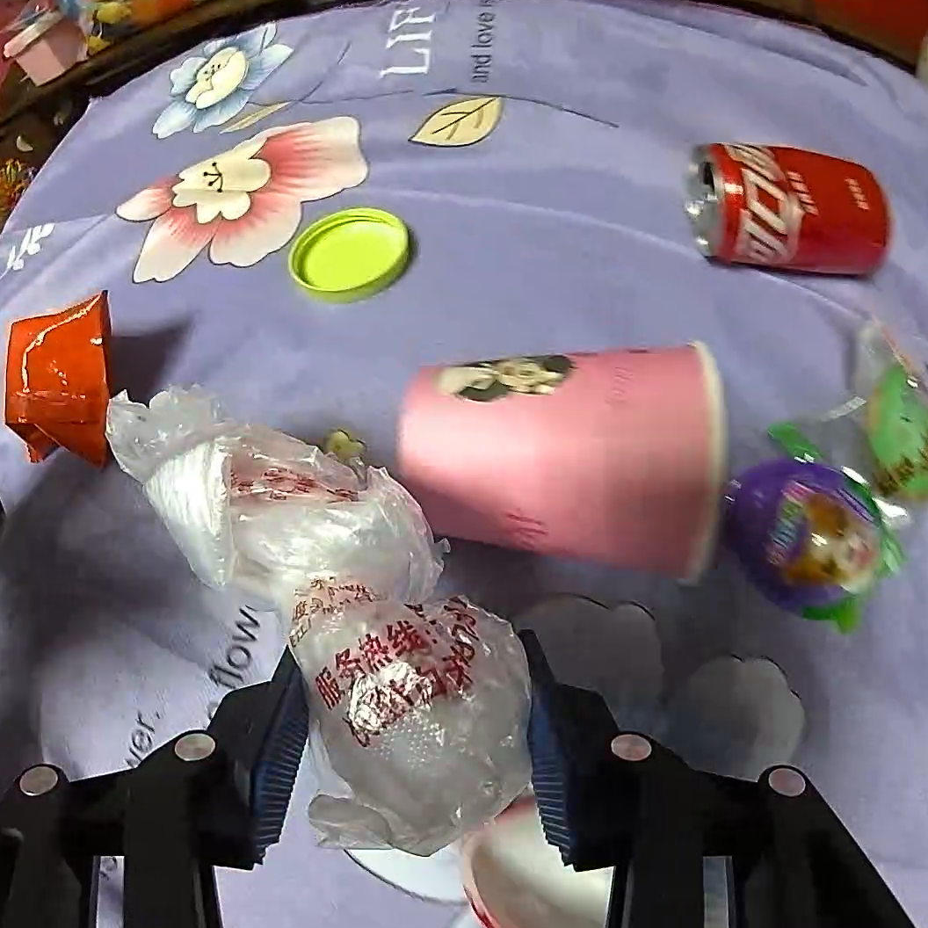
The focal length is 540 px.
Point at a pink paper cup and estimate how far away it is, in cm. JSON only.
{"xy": [561, 455], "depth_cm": 13.2}
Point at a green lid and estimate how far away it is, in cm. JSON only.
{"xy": [348, 253], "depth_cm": 23.5}
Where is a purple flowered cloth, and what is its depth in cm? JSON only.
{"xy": [554, 279], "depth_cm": 21.2}
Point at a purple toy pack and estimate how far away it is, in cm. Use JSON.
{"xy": [816, 544], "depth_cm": 13.5}
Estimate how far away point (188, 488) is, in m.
0.107
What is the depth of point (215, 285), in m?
0.251
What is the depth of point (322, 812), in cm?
9.7
